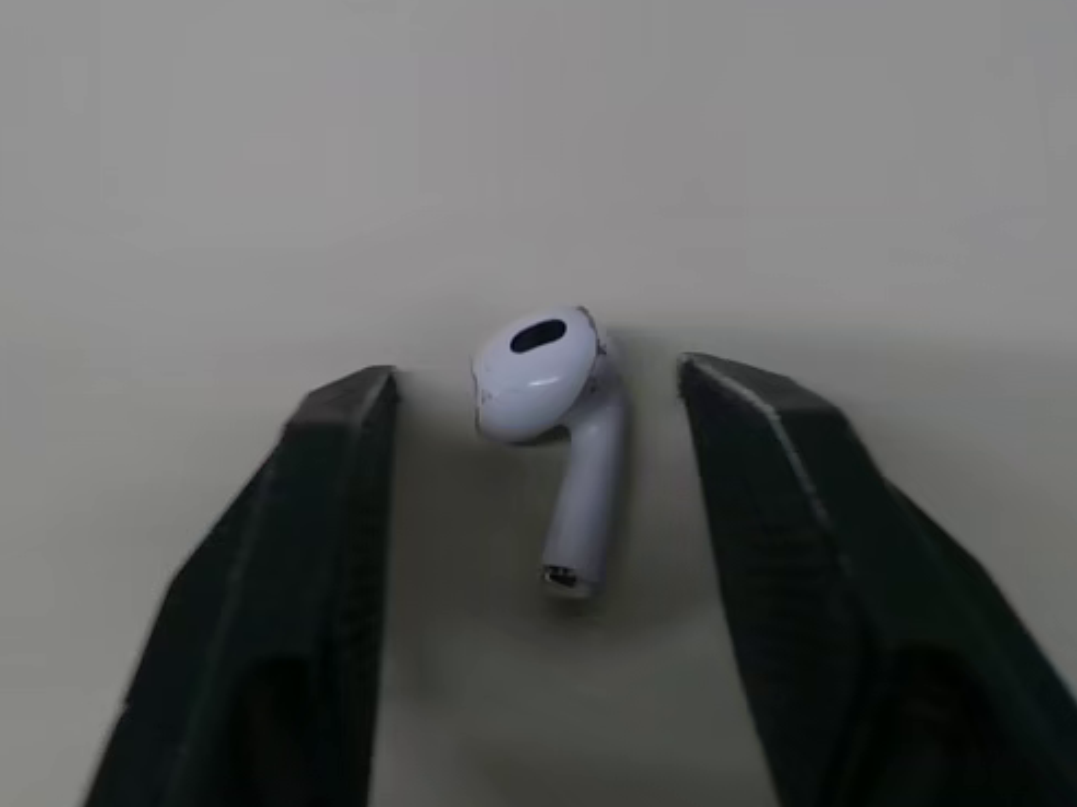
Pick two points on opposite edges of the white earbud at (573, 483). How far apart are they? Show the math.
Physical size ≈ 2.9 cm
Edges: (524, 320), (601, 577)
Apparent size = √((601 - 524)² + (577 - 320)²) = 268 px
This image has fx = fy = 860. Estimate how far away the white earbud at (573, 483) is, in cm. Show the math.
Depth = focal length · physical size / apparent size = 860 · 2.9 / 268 = 9.3 cm
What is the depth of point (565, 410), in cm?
9.5
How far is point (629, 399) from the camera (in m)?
0.10
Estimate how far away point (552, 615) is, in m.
0.09
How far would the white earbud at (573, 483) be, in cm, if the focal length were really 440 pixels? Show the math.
Depth = focal length · physical size / apparent size = 440 · 2.9 / 268 = 4.8 cm
